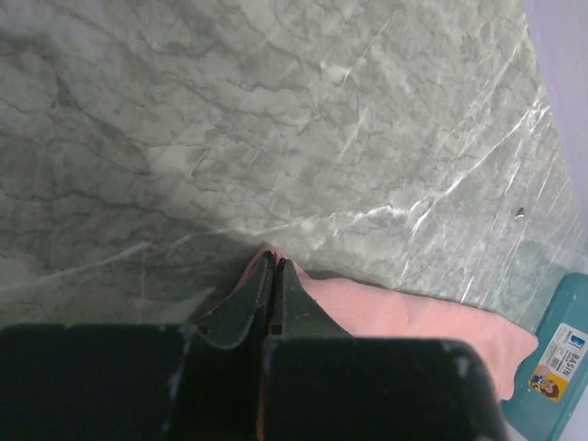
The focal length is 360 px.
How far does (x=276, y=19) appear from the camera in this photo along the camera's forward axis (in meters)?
0.12

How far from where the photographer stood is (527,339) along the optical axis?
54.5cm

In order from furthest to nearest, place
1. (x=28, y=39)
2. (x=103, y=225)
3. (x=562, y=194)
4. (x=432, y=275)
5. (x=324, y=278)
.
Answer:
(x=562, y=194) > (x=432, y=275) > (x=324, y=278) > (x=103, y=225) > (x=28, y=39)

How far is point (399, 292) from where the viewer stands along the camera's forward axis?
24.4 centimetres

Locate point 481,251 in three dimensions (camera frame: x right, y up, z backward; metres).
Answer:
(0.172, -0.026, -0.324)

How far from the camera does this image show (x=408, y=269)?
0.797 feet

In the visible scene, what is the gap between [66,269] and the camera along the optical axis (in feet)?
0.34

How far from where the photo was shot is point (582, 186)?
0.47 meters

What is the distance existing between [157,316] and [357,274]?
115 mm

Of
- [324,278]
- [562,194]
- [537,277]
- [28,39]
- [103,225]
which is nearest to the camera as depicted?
[28,39]

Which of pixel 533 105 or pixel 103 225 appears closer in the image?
pixel 103 225

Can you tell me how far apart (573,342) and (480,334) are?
13.42 inches

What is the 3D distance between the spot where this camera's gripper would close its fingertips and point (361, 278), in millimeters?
77

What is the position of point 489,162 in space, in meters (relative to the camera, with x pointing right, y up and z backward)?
(0.150, 0.046, -0.272)

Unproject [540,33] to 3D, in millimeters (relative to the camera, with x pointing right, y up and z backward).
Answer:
(178, 136, -256)

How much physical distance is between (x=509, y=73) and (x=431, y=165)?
3.89 inches

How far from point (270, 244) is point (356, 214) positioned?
55 millimetres

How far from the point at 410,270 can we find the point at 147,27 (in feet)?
0.69

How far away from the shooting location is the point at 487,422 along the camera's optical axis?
2.9cm

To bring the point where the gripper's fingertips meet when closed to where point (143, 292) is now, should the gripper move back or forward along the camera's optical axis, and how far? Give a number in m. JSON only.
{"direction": "back", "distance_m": 0.026}

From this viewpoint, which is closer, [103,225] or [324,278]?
[103,225]

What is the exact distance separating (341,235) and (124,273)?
0.343 ft

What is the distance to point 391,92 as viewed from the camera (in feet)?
0.57

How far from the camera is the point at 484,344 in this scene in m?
0.41

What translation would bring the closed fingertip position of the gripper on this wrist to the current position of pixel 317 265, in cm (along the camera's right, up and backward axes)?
(1.8, -0.4, -3.0)

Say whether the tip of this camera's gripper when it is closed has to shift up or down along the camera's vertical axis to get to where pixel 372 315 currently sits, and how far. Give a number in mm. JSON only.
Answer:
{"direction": "down", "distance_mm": 40}

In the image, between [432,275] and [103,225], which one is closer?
[103,225]
